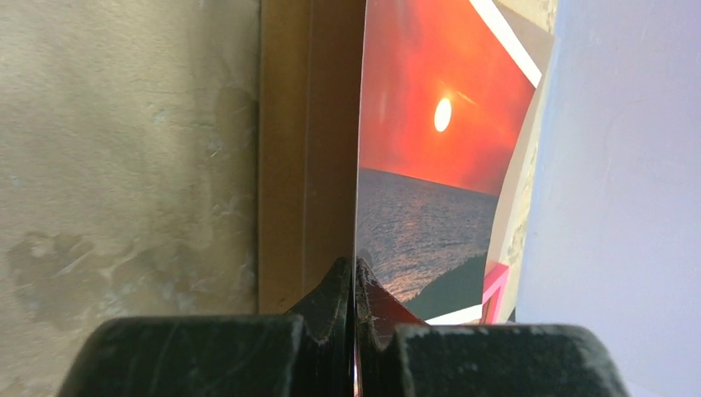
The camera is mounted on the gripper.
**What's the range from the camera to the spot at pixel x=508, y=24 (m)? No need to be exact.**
About 0.32 meters.

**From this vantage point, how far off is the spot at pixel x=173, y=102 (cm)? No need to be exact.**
Depth: 13 centimeters.

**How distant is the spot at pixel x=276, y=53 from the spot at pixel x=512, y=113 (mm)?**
288 millimeters or so.

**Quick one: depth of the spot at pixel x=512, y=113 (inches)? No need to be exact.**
Roughly 14 inches.

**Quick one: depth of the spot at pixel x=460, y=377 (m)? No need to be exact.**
0.03 meters or so.

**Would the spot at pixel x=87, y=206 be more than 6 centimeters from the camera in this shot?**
Yes

